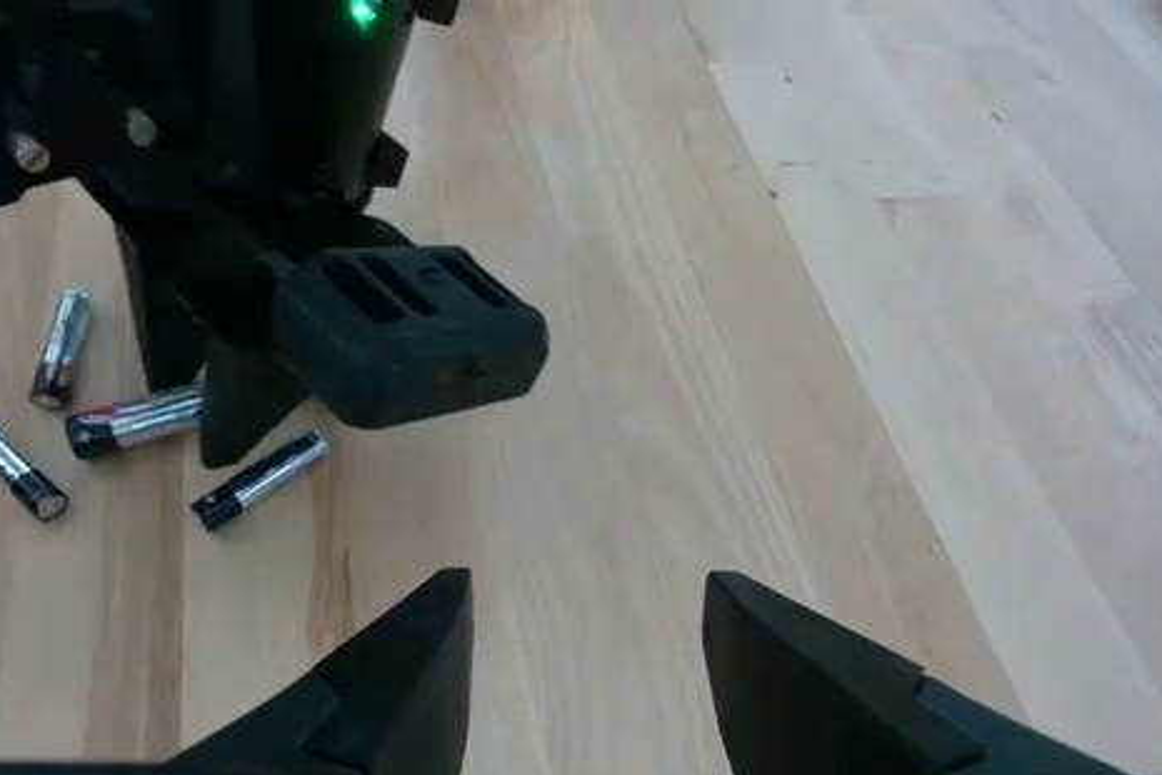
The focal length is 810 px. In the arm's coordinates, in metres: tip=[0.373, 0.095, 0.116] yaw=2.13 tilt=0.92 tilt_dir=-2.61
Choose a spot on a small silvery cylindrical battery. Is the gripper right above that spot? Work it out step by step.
Small silvery cylindrical battery: pixel (31, 486)
Where the gripper would land: (542, 771)
Offset right in the picture: about -0.148 m
Offset up in the picture: about 0.074 m
Picture right, in the arm's axes = (cos(yaw), sin(yaw)) = (cos(2.13), sin(2.13)) = (-0.531, 0.848)
Picture up, in the arm's axes = (-sin(yaw), cos(yaw)) = (-0.848, -0.531)
Move = offset right * picture right + offset up * picture up = -0.148 * (-0.531, 0.848) + 0.074 * (-0.848, -0.531) = (0.016, -0.165) m
New position = tip + move = (0.373, 0.095) + (0.016, -0.165) = (0.389, -0.070) m
Length of the move = sqrt(0.016^2 + (-0.165)^2) = 0.166 m
Lined up (within 0.02 m)? 0.166 >= 0.02, so no
